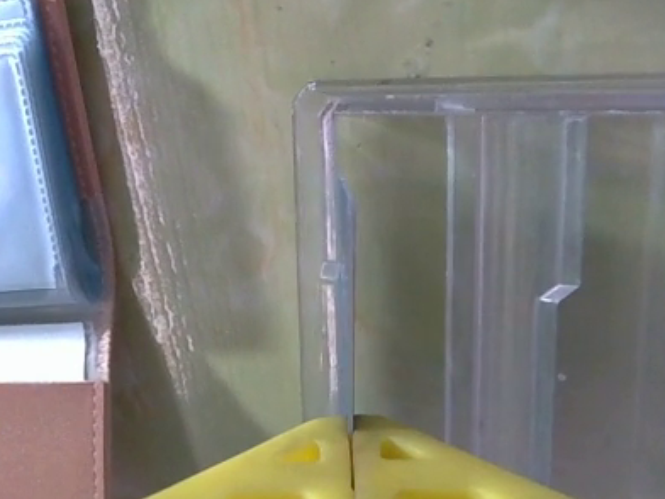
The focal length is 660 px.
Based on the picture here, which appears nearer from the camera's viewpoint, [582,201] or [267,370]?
[582,201]

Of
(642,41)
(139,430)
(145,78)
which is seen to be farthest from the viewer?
(139,430)

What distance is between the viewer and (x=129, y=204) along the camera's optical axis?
0.505ft

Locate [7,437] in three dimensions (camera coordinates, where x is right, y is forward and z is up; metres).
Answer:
(-0.076, 0.159, -0.044)

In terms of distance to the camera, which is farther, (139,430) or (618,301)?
(139,430)

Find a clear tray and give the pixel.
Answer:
(589, 224)

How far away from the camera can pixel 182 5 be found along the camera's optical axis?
13.9 cm

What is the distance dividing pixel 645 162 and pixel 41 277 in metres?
0.128

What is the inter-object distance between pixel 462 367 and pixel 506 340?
0.037 feet

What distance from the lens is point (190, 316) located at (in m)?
0.157

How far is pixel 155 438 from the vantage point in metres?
0.168

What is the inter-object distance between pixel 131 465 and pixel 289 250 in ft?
0.239

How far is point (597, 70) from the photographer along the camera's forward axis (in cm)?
12.2

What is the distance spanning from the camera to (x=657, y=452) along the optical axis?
13.8 cm

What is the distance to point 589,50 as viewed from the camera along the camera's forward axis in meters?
0.121

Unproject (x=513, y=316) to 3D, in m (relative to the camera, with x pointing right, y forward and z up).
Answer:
(0.037, 0.137, -0.014)

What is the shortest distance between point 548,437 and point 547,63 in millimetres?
77

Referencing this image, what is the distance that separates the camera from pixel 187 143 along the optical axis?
146 mm
